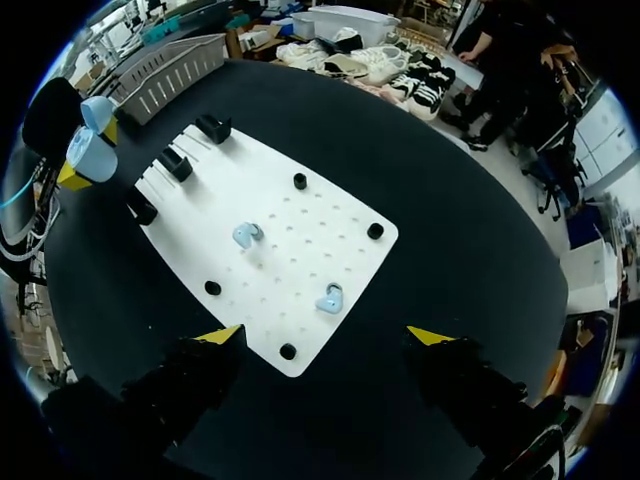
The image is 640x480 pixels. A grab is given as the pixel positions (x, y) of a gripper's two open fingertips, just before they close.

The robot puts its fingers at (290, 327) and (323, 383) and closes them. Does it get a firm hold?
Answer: No

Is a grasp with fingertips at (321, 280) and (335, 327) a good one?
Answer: Yes

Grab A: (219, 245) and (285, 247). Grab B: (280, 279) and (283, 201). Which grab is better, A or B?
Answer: A

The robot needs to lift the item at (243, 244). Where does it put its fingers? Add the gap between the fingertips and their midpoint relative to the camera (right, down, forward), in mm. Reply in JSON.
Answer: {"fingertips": [[251, 280], [254, 203]], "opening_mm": 67, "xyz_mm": [-59, -9, 165]}

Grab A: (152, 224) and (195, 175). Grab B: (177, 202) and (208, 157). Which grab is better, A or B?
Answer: B

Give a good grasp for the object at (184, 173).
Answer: [[166, 200], [211, 154]]

